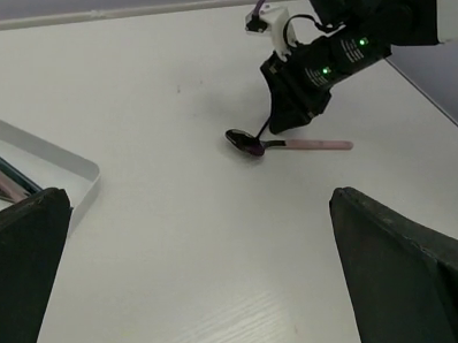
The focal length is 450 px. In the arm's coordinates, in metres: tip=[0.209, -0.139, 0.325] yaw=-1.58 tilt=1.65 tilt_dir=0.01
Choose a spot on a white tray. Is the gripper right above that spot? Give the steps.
White tray: at (18, 135)
Going straight down, the gripper lands: below the picture
Offset right in the picture ≈ -0.157 m
Offset up in the picture ≈ 0.280 m
Picture right, in the arm's axes = (cos(yaw), sin(yaw)) = (cos(-1.58), sin(-1.58)) = (-0.009, -1.000)
Picture up, in the arm's axes = (-sin(yaw), cos(yaw)) = (1.000, -0.009)
Move = offset right × picture right + offset up × picture up = -0.157 × (-0.009, -1.000) + 0.280 × (1.000, -0.009) = (0.281, 0.154) m
Target = tip + move = (0.209, -0.139) + (0.281, 0.154) = (0.490, 0.015) m
Distance to move = √(0.281² + 0.154²) = 0.320 m
Lined up (within 0.02 m)? 0.320 ≥ 0.02, so no
